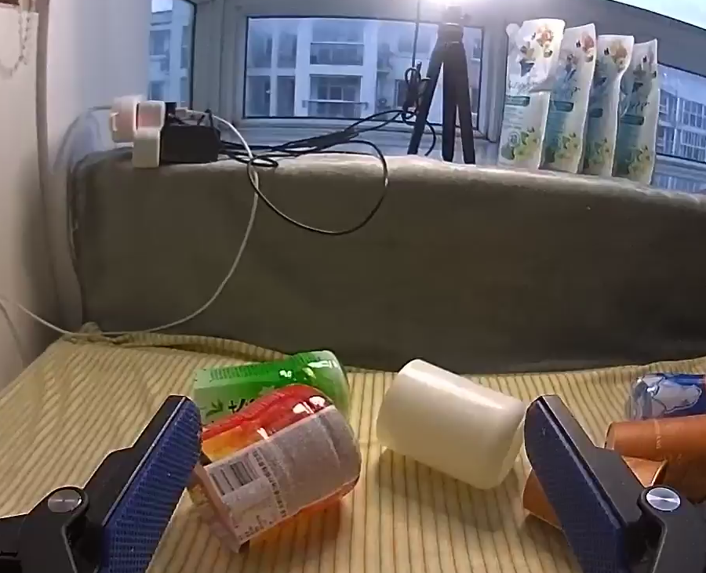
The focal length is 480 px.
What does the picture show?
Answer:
Two gripper jaws reach over a yellowish cloth with several cylindrical containers lying on it, in front of a grey ledge with cables, a tripod and pouches by a window.
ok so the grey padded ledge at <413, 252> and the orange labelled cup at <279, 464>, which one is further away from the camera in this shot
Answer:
The grey padded ledge.
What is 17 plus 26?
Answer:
17 plus 26 is 43.
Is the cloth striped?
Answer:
Yes, the cloth has stripes.
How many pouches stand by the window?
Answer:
There are four pouches standing by the window.
